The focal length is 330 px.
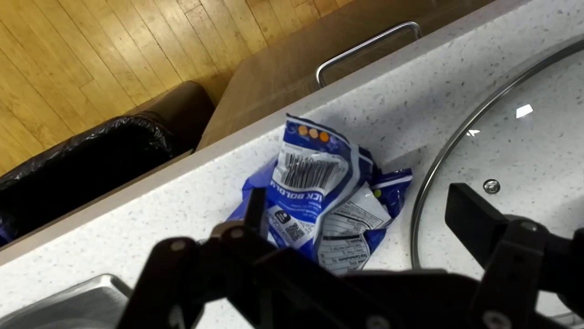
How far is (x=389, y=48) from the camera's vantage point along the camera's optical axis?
30.8cm

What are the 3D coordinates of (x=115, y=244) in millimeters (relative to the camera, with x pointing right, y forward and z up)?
(-136, 252, -63)

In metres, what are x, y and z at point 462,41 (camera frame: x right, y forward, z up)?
(0.102, 0.203, 0.073)

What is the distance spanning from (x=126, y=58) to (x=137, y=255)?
91.9 cm

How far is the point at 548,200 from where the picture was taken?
0.849ft

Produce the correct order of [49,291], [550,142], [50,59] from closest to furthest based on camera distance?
[550,142] < [49,291] < [50,59]

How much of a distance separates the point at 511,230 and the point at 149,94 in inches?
43.64

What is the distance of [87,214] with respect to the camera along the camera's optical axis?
255mm

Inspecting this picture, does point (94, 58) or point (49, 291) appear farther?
point (94, 58)

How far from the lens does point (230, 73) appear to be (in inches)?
41.11

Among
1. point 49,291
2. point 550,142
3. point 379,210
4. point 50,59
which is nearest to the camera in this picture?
point 379,210

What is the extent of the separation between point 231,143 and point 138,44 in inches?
36.13

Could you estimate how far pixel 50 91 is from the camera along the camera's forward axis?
40.60 inches

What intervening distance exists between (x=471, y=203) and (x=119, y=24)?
3.558 feet

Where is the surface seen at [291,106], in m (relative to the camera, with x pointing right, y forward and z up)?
(-0.003, 0.245, 0.040)

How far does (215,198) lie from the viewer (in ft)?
0.787

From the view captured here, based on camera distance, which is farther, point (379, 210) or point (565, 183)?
point (565, 183)

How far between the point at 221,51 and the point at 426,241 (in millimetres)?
904

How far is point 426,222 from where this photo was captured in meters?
0.261

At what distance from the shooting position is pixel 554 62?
0.200m

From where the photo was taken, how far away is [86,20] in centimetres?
94.8

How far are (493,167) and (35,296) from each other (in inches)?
14.57

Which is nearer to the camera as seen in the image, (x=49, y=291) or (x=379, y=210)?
(x=379, y=210)
